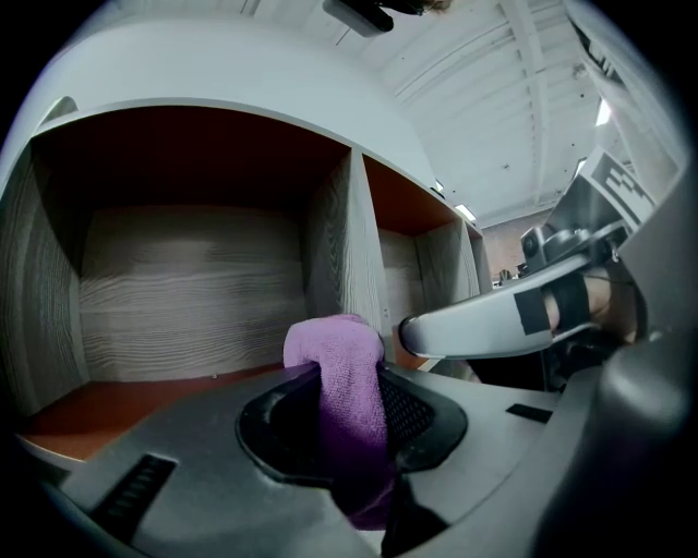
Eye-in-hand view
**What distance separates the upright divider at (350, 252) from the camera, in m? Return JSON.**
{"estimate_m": 0.137}

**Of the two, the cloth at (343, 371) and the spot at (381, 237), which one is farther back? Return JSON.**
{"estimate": "spot at (381, 237)"}

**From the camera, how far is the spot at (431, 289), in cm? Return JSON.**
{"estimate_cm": 38.7}

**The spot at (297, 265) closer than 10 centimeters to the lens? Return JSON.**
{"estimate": false}

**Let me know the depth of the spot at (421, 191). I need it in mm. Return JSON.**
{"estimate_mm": 206}

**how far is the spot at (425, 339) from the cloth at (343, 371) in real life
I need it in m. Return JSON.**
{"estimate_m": 0.053}

